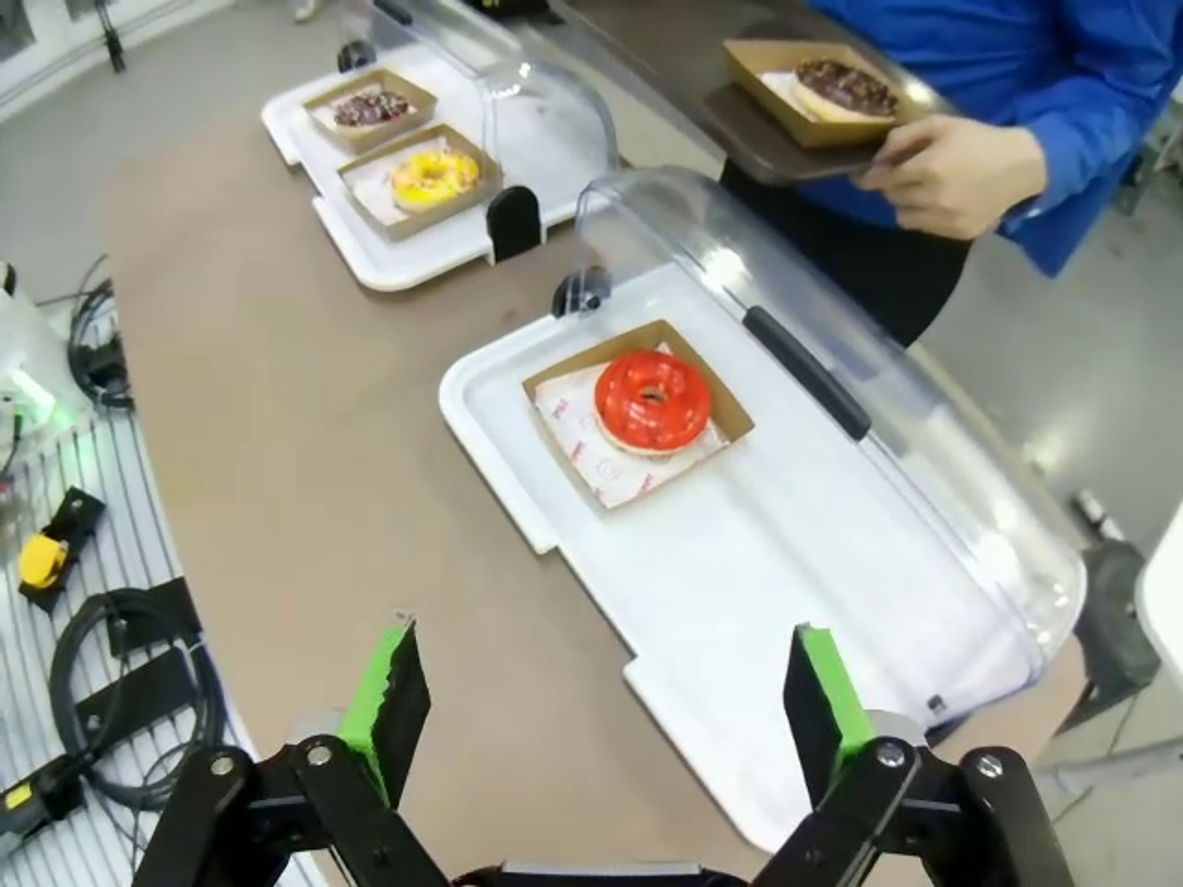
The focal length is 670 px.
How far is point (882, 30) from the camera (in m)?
0.490
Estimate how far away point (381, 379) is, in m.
0.561
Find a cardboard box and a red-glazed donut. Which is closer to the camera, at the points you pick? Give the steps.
Cardboard box: at (355, 139), depth ≈ 69.4 cm
Red-glazed donut: at (651, 396), depth ≈ 52.4 cm
Depths: 52.4 < 69.4
Closer: red-glazed donut
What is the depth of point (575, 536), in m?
0.493
